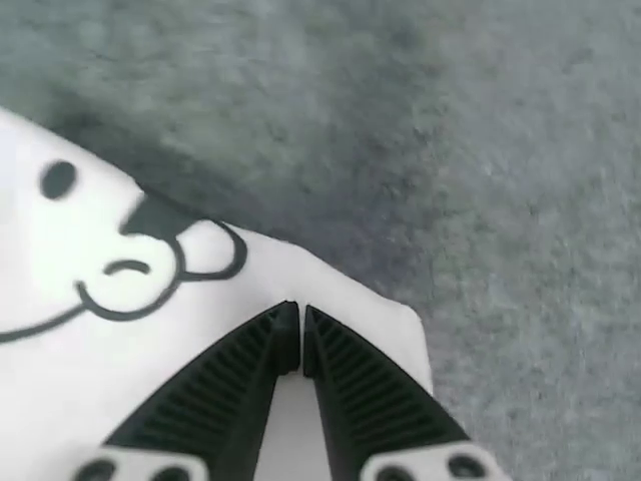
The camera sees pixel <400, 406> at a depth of 3.6 inches.
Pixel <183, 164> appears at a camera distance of 6.3 inches.
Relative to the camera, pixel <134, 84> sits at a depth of 6.1 inches.
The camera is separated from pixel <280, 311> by 5.0 inches.
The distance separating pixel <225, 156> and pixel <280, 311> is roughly 2.6 inches.
